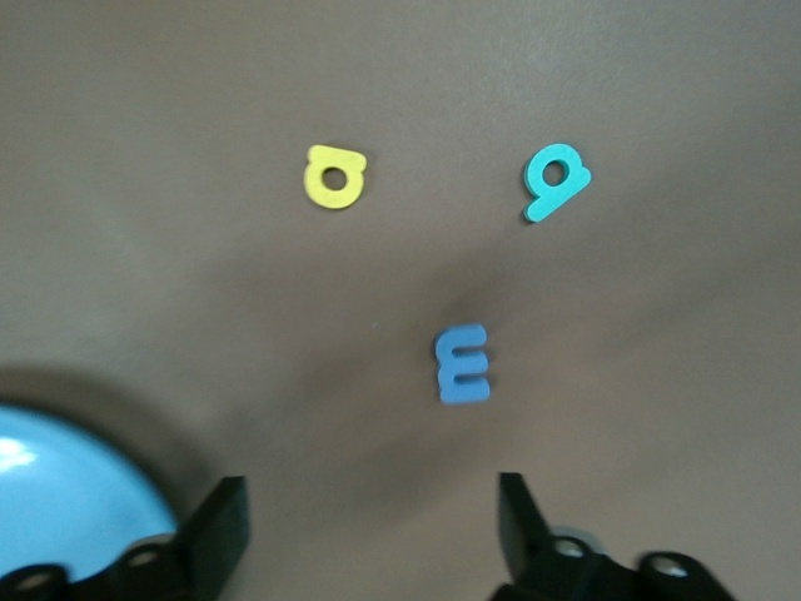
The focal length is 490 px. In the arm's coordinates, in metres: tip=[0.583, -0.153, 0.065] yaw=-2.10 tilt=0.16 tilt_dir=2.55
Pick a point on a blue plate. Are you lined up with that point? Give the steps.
Blue plate: at (76, 501)
Where the gripper would land: (384, 393)
Error right in the image ≈ -0.158 m
Error up in the image ≈ -0.052 m
Image right, in the arm's axes = (cos(yaw), sin(yaw)) = (cos(-2.10), sin(-2.10)) = (-0.505, -0.863)
Image up, in the arm's axes = (-sin(yaw), cos(yaw)) = (0.863, -0.505)
Move = error right * image right + error up * image up = -0.158 * (-0.505, -0.863) + (-0.052) * (0.863, -0.505) = (0.035, 0.163) m
Target = tip + move = (0.583, -0.153) + (0.035, 0.163) = (0.618, 0.010) m
Length of the move = sqrt(0.035^2 + 0.163^2) = 0.167 m
Lined up (within 0.02 m)? 0.167 >= 0.02, so no
